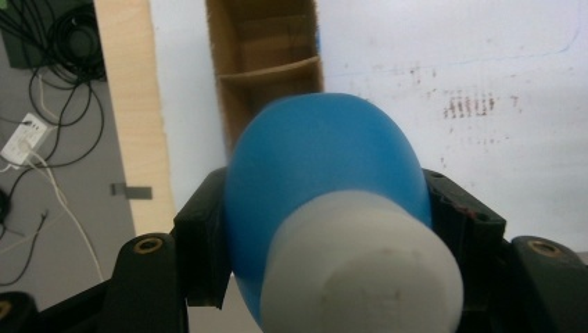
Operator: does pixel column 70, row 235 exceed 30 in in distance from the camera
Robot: Yep
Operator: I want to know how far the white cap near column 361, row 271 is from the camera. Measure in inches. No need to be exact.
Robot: 2 in
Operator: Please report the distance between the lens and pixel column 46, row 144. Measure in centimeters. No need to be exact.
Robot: 121 cm
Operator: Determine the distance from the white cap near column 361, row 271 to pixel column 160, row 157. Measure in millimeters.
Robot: 489 mm
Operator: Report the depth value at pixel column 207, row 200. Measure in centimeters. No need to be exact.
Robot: 8 cm
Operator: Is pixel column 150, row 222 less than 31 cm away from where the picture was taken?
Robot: Nope
